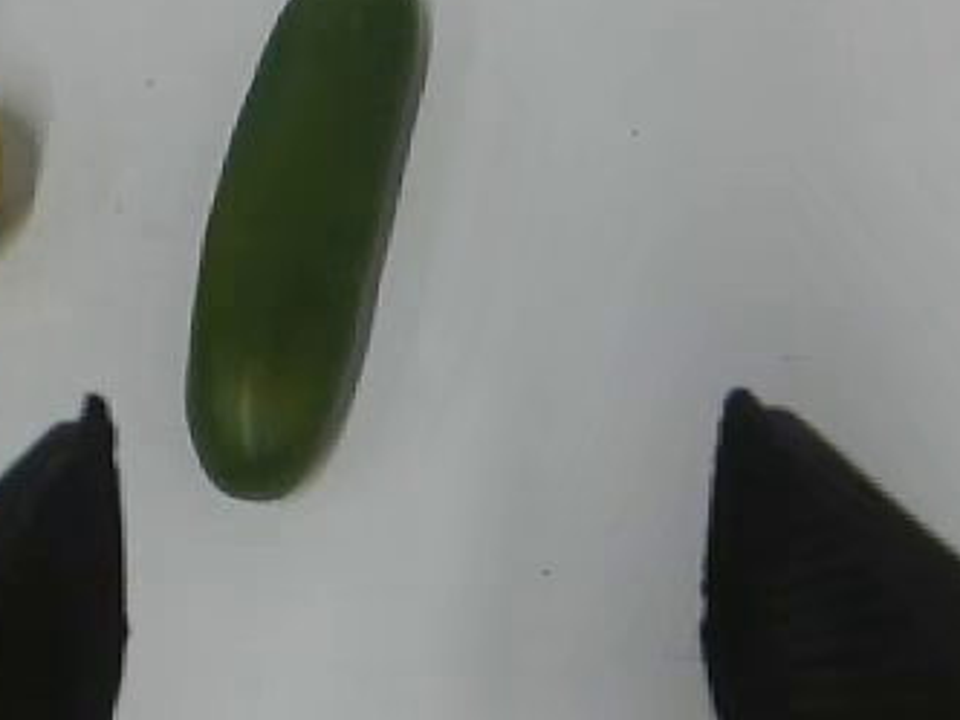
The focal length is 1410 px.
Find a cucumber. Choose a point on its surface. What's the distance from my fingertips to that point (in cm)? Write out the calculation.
Where the fingertips would meet: pixel (412, 503), depth ≈ 12.1 cm
Cucumber: pixel (299, 218), depth ≈ 38.7 cm
Forward = object depth − fingertip depth = 38.7 − 12.1 = 26.6 cm
Right of the fingertips ≈ -3.3 cm
Down from the fingertips ≈ -2.2 cm
Distance = √(forward² + right² + down²) = √(26.6² + (-3.3)² + (-2.2)²) = 26.9 cm
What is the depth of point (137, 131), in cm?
45.5
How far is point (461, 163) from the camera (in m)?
0.441
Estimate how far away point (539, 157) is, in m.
0.441
